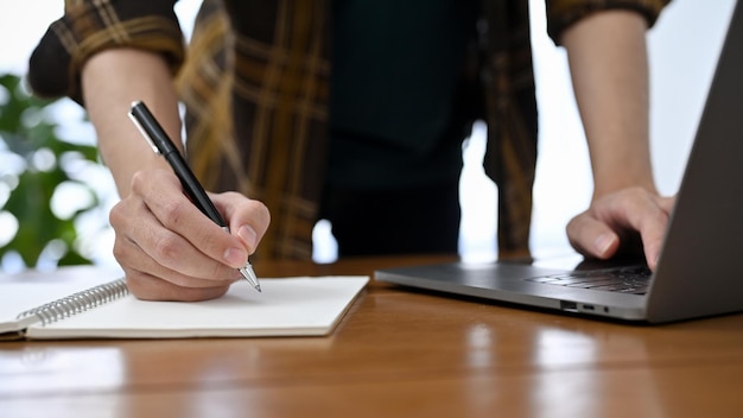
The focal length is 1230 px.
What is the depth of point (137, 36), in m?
0.939
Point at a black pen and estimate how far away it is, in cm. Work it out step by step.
Pixel: (182, 172)
Edge pixels: (134, 103), (260, 289)
Size in pixels = √((260 - 134)² + (289 - 103)²) = 225 px
Physical size ≈ 14.1 cm
Distance from the camera = focal length × physical size / size in pixels = 1230 × 14.1 / 225 = 77.1 cm
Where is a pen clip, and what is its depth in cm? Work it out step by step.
Pixel: (143, 130)
Edge pixels: (132, 103), (158, 154)
Size in pixels = √((158 - 132)² + (154 - 103)²) = 57 px
Physical size ≈ 3.7 cm
Distance from the camera = focal length × physical size / size in pixels = 1230 × 3.7 / 57 = 79.8 cm
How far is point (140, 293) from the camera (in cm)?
75.3
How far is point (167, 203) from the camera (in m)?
0.731
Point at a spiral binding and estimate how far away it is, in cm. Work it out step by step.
Pixel: (77, 302)
Edge pixels: (17, 318), (126, 286)
Size in pixels = √((126 - 17)² + (318 - 286)²) = 114 px
Physical size ≈ 6.6 cm
Distance from the camera = focal length × physical size / size in pixels = 1230 × 6.6 / 114 = 71.2 cm
